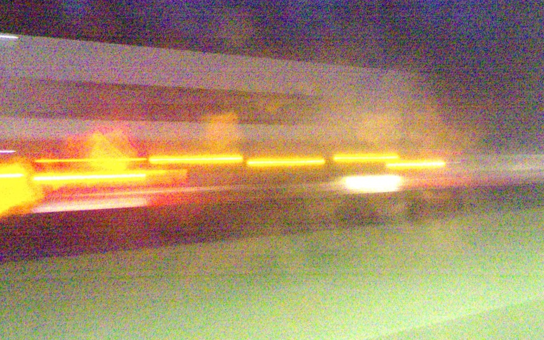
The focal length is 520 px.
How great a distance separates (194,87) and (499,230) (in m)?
12.5

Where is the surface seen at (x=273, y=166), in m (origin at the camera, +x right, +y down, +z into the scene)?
(0.08, -0.12, 16.12)

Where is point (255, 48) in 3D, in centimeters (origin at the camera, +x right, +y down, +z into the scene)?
(-48, -354, 1561)

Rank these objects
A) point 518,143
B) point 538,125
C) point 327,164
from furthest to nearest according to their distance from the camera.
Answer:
1. point 538,125
2. point 518,143
3. point 327,164

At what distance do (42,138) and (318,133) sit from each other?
7650 millimetres

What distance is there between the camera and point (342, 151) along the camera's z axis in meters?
17.0

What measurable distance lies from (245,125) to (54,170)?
5053mm

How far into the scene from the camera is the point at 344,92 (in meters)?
16.9

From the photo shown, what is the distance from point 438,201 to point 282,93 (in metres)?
10.8

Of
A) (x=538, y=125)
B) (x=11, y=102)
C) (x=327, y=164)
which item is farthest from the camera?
(x=538, y=125)

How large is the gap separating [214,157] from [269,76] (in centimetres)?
288

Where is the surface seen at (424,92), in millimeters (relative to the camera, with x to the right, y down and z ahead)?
(5565, -2713, 18221)

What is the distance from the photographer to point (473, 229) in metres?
3.32

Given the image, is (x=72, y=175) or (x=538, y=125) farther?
(x=538, y=125)

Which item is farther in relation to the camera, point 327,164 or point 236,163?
point 327,164

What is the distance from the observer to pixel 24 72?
13896 mm

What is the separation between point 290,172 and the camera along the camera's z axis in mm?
16312

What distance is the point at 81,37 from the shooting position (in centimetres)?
1388

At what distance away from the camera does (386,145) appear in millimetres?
17646

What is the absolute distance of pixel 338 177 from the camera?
56.2 feet

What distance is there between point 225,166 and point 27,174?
16.2ft

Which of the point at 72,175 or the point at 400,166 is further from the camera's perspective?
the point at 400,166

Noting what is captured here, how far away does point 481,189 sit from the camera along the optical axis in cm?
596
